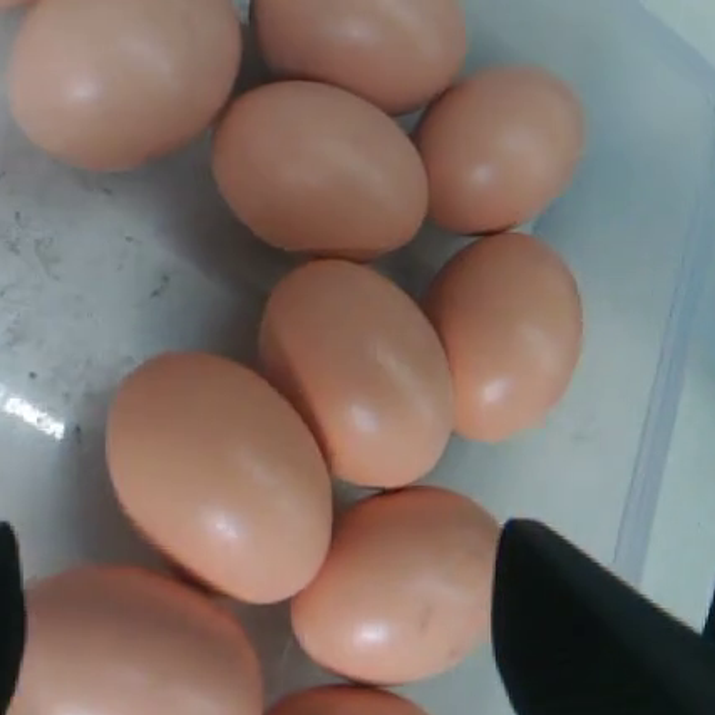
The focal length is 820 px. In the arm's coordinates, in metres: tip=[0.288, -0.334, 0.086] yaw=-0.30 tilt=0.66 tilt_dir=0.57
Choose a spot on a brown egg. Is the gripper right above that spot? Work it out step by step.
Brown egg: at (320, 174)
Spot straight below the gripper: (137, 551)
Error right in the image ≈ 0.040 m
Error up in the image ≈ 0.085 m
Image right, in the arm's axes = (cos(yaw), sin(yaw)) = (cos(-0.30), sin(-0.30)) = (0.955, -0.296)
Image up, in the arm's axes = (-sin(yaw), cos(yaw)) = (0.296, 0.955)
Move = error right * image right + error up * image up = 0.040 * (0.955, -0.296) + 0.085 * (0.296, 0.955) = (0.063, 0.069) m
New position = tip + move = (0.288, -0.334) + (0.063, 0.069) = (0.351, -0.265) m
Distance to move = sqrt(0.063^2 + 0.069^2) = 0.093 m
Lined up (within 0.02 m)? 0.093 >= 0.02, so no
